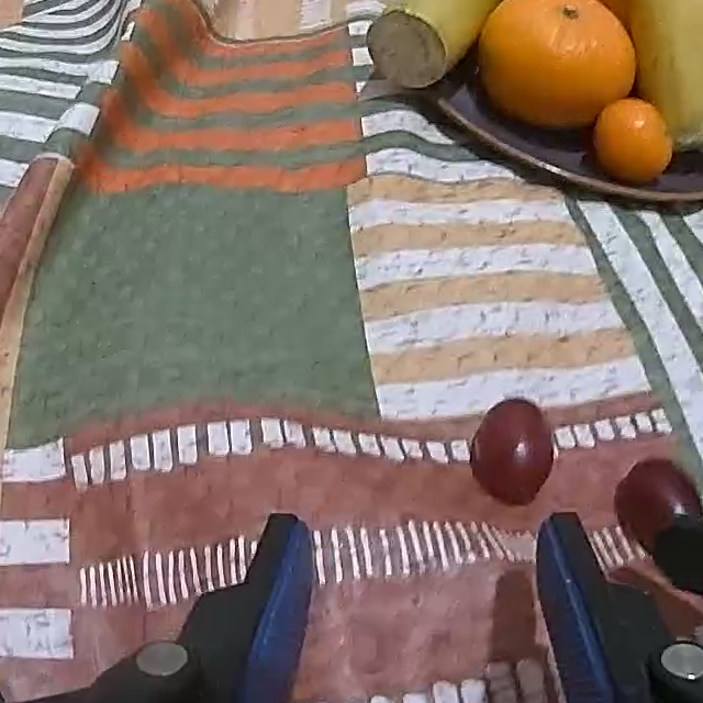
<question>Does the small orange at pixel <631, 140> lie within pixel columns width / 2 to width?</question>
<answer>yes</answer>
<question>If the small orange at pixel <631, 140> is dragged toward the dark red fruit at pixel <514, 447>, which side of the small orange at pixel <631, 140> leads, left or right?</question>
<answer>left</answer>
